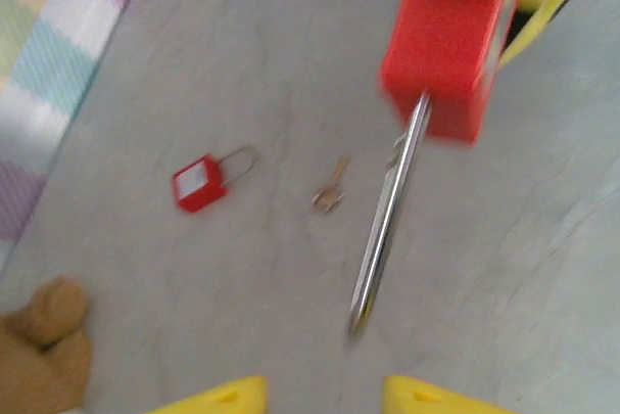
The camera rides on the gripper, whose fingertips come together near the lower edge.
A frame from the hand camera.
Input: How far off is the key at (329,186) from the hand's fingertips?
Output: About 255mm
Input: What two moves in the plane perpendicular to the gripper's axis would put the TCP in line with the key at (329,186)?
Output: Right by 7mm and down by 29mm
